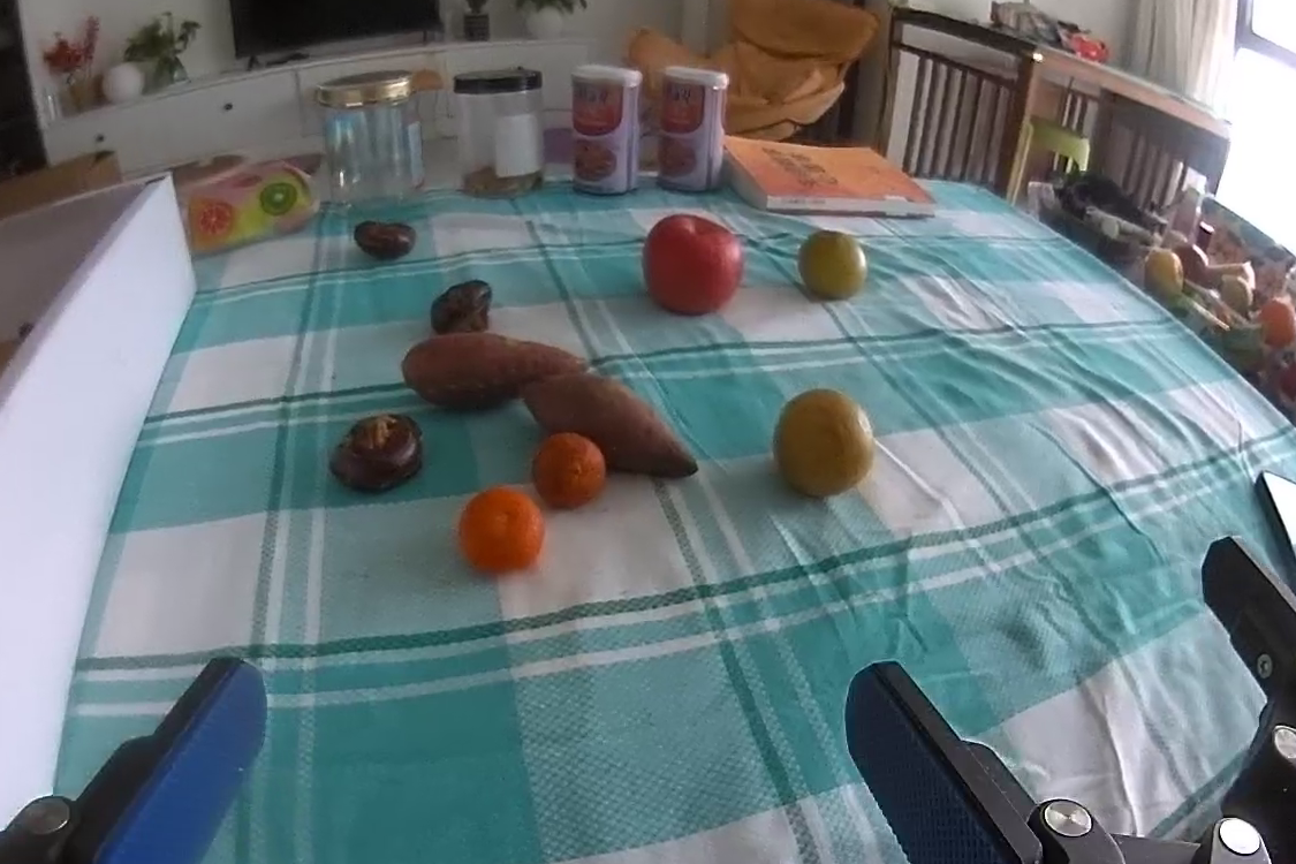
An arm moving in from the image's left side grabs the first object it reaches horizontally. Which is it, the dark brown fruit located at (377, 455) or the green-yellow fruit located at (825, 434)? The dark brown fruit.
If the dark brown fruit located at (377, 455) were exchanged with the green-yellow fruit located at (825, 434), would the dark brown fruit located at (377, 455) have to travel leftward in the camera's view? No.
